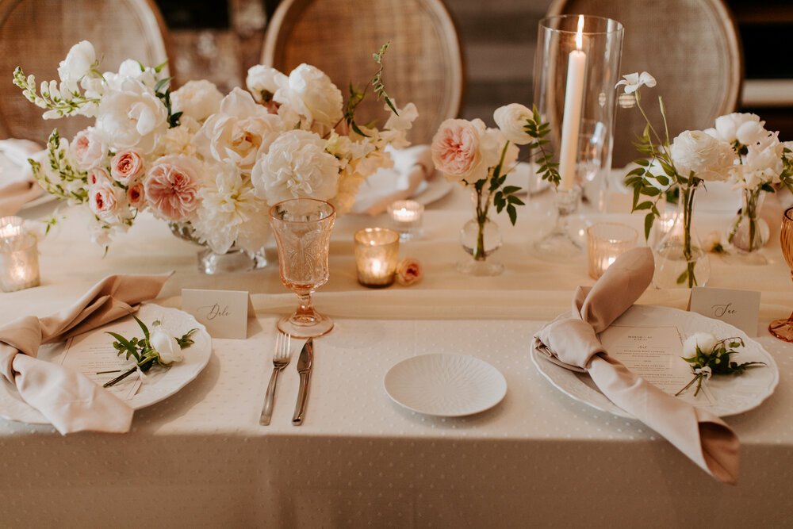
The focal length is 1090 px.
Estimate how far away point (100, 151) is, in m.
1.37
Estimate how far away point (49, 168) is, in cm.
141.6
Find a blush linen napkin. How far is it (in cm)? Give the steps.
Pixel: (623, 382)
Opposite edges: (576, 292), (731, 484)
Span in the image = √((731 - 576)² + (484 - 292)²) = 247 px
True span ≈ 26.6 cm
Distance = focal length × true span / span in the image = 1090 × 26.6 / 247 = 117.4 cm
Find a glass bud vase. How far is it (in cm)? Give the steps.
Pixel: (681, 251)
Opposite edges: (678, 288), (687, 187)
Span in the image = √((687 - 678)² + (288 - 187)²) = 101 px
True span ≈ 13.1 cm
Distance = focal length × true span / span in the image = 1090 × 13.1 / 101 = 141.4 cm
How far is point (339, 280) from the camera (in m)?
1.46
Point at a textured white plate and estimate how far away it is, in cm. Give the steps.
Pixel: (717, 385)
Opposite edges: (531, 359), (776, 369)
Span in the image = √((776 - 531)² + (369 - 359)²) = 245 px
True span ≈ 26.9 cm
Distance = focal length × true span / span in the image = 1090 × 26.9 / 245 = 119.7 cm
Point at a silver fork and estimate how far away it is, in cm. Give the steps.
Pixel: (273, 378)
Opposite edges: (262, 425), (285, 334)
Span in the image = √((285 - 262)² + (425 - 334)²) = 94 px
True span ≈ 10.9 cm
Distance = focal length × true span / span in the image = 1090 × 10.9 / 94 = 126.4 cm
